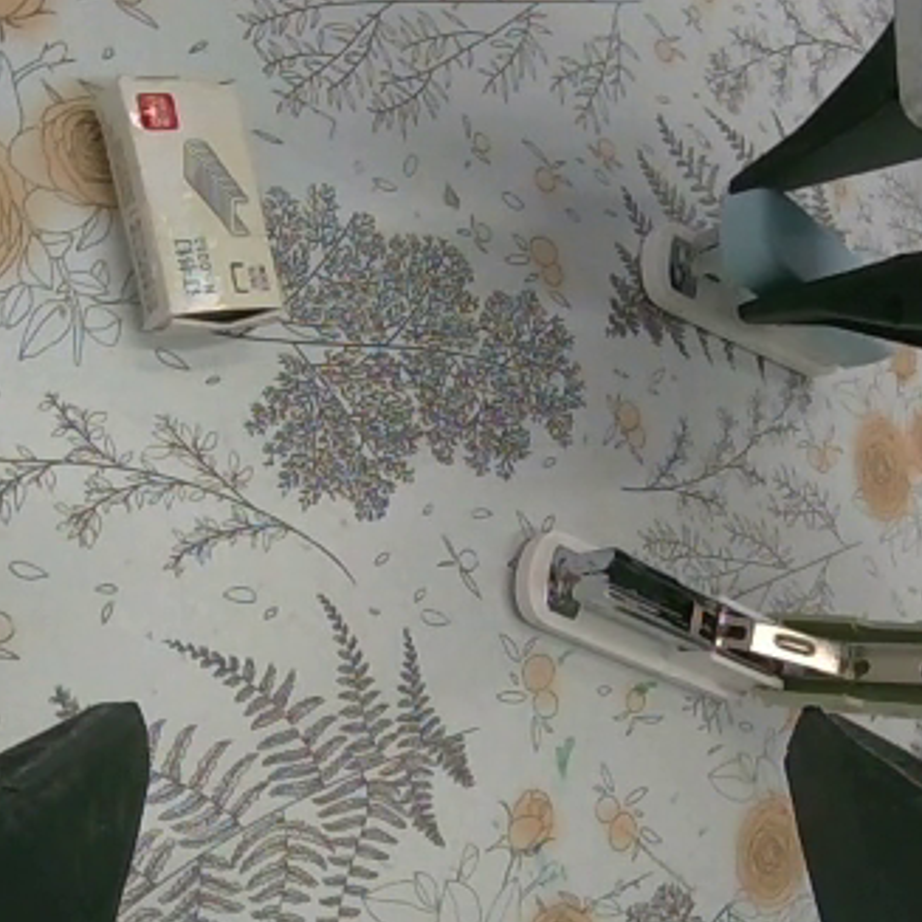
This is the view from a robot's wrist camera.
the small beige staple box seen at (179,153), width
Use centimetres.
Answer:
3.3 centimetres
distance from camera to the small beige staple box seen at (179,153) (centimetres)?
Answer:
25.2 centimetres
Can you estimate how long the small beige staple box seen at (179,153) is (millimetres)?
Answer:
58 millimetres
